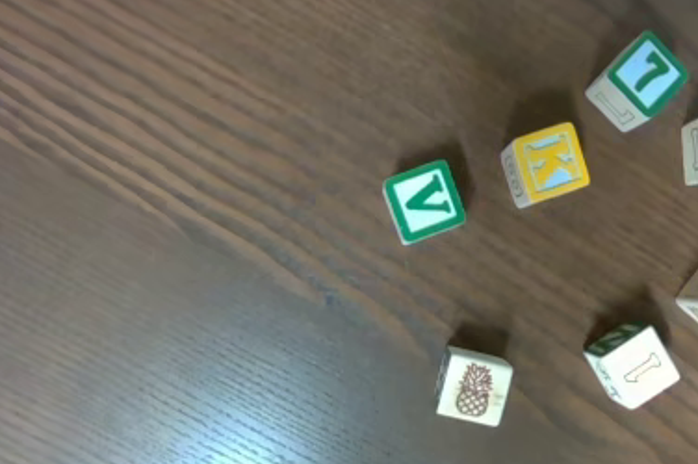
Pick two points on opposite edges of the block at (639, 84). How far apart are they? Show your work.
Physical size ~ 3.0 cm
Edges: (615, 60), (661, 106)
Size in the image = sqrt((661 - 615)**2 + (106 - 60)**2) = 65 px
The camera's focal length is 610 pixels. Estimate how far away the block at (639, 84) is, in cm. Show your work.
Distance from the camera = focal length * physical size / size in the image = 610 * 3.0 / 65 = 28.2 cm
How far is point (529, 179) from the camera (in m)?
0.277
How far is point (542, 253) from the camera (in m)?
0.310
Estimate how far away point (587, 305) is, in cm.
31.5
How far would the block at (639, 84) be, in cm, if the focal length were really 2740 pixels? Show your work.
Distance from the camera = focal length * physical size / size in the image = 2740 * 3.0 / 65 = 126.5 cm
